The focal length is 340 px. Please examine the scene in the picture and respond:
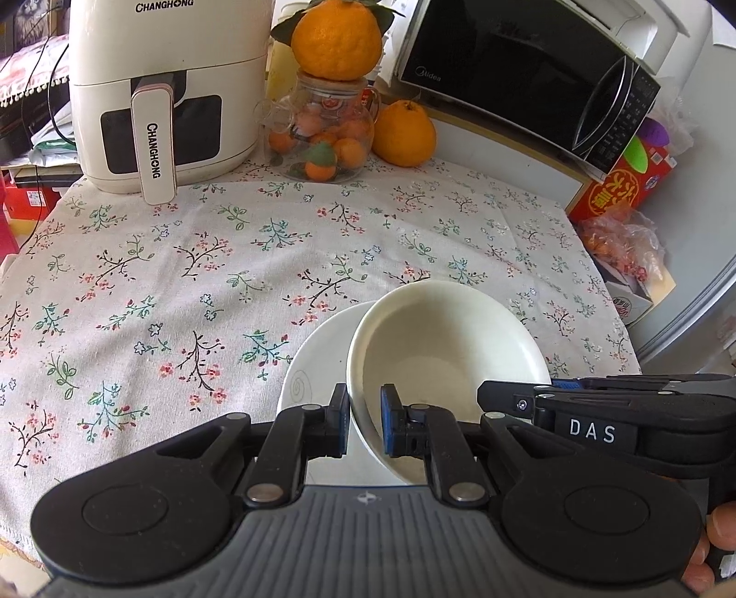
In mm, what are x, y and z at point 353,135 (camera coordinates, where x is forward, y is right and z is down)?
(371, -13, -213)

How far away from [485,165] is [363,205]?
31.8cm

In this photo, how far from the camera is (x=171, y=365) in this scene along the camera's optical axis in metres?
0.212

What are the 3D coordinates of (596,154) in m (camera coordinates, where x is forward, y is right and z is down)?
(0.464, 0.419, -0.287)

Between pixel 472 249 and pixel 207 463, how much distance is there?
36.7 centimetres

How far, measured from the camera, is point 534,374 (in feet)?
0.563

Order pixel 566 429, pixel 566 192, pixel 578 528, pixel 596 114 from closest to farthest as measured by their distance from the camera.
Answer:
1. pixel 578 528
2. pixel 566 429
3. pixel 596 114
4. pixel 566 192

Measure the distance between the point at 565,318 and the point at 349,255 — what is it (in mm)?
270

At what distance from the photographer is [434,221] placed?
1.325 ft

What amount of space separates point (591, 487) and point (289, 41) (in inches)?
16.58

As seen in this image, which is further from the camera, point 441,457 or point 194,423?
point 194,423

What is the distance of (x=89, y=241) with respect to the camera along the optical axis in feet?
0.807

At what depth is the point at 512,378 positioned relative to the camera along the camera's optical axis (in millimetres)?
182

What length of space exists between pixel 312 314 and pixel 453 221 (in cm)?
24.2

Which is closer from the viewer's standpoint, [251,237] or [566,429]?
[566,429]

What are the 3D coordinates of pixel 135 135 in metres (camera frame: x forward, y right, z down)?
(0.201, -0.183, -0.142)

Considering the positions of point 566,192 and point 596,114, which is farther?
point 566,192

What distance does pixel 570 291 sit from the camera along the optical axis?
41.5cm

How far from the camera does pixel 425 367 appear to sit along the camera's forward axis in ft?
0.638

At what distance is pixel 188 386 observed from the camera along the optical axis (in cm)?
20.7

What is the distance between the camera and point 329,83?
0.296m

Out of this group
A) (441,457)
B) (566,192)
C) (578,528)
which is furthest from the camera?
(566,192)

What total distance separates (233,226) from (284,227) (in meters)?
0.050
